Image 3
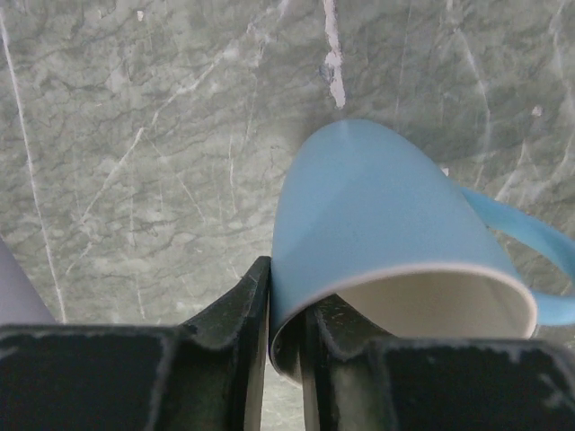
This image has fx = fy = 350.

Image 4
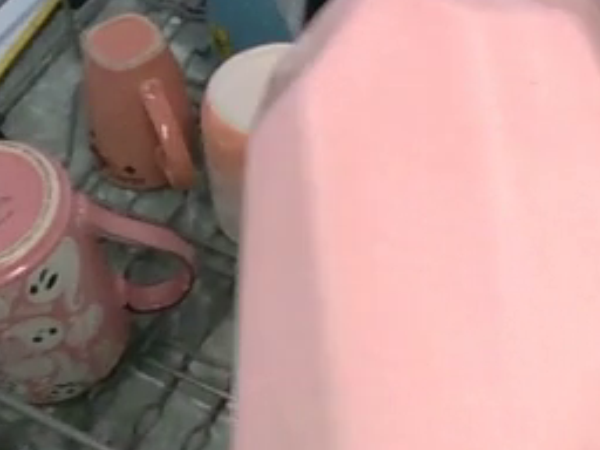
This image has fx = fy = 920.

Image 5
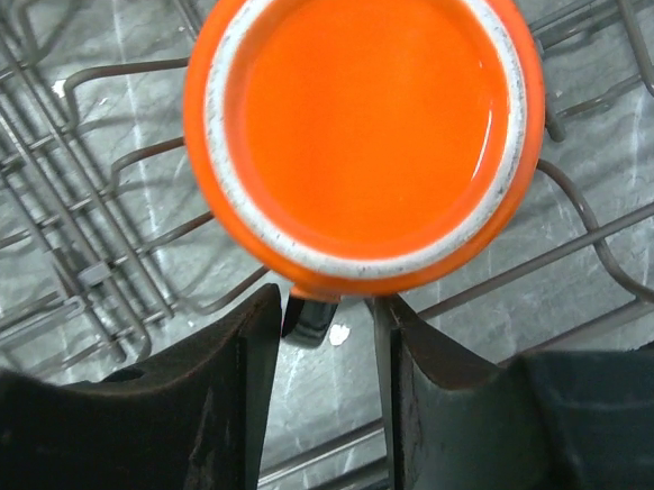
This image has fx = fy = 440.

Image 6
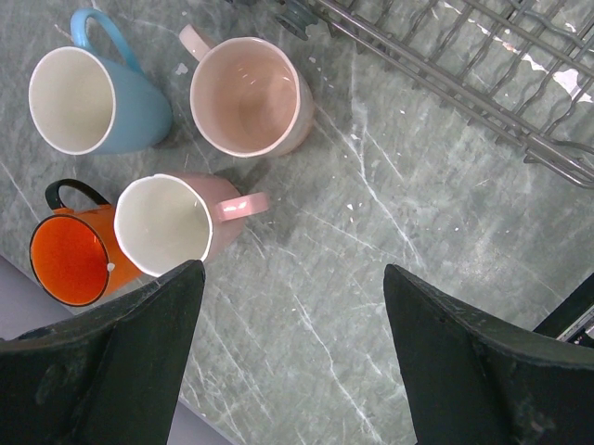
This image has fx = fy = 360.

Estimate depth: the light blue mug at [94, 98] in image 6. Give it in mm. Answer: 333 mm
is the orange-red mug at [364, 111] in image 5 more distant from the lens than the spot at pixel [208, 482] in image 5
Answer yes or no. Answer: Yes
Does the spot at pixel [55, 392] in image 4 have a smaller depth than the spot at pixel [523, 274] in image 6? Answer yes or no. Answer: No
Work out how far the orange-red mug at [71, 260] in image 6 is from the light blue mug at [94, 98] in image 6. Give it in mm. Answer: 167 mm
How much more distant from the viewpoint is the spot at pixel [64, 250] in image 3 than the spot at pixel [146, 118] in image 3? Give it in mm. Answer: 63 mm
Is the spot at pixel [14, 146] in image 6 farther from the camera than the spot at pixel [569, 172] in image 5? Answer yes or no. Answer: Yes
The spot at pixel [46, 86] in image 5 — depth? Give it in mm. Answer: 187 mm
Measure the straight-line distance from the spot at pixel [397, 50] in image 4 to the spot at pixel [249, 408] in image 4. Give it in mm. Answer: 54 mm
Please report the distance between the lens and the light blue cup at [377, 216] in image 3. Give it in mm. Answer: 98 mm
